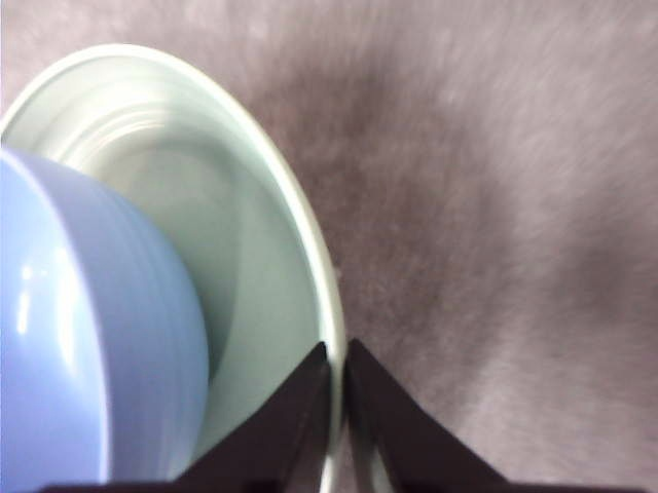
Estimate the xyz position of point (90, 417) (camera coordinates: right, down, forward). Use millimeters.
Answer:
(-85, 60, 161)

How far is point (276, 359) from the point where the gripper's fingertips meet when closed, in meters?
0.025

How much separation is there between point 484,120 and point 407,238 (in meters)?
0.053

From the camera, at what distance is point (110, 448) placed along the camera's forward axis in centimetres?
9.3

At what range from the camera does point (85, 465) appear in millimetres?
156

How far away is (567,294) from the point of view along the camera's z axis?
0.151 m

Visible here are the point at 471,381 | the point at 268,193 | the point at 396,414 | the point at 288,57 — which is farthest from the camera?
the point at 288,57

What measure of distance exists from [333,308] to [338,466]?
0.121 feet

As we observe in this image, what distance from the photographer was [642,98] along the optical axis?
150 mm

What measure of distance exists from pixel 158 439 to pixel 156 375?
15 millimetres

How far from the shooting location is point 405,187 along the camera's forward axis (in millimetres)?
186

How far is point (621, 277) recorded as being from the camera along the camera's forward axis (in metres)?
0.144

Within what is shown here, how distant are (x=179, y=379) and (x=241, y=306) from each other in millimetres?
34

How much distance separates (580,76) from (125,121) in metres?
0.158

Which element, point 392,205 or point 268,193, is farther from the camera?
point 392,205

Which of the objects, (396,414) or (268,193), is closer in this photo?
(396,414)

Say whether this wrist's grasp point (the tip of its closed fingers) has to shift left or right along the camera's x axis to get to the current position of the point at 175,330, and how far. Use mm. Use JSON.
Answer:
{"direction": "left", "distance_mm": 42}

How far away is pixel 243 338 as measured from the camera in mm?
146

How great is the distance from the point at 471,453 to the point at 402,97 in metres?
0.155

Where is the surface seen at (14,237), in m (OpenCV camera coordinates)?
(-0.117, -0.003, 0.169)

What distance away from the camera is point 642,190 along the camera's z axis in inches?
5.73

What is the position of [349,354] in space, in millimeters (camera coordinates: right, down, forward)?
(3, 27, 113)

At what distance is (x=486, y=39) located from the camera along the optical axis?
0.592ft

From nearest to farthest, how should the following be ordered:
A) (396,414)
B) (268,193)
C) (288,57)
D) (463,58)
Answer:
(396,414) < (268,193) < (463,58) < (288,57)

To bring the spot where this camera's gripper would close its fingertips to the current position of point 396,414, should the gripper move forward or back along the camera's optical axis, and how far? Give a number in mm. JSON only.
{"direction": "back", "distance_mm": 39}

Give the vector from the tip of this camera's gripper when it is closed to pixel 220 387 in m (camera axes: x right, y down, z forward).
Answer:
(-0.038, 0.016, 0.026)
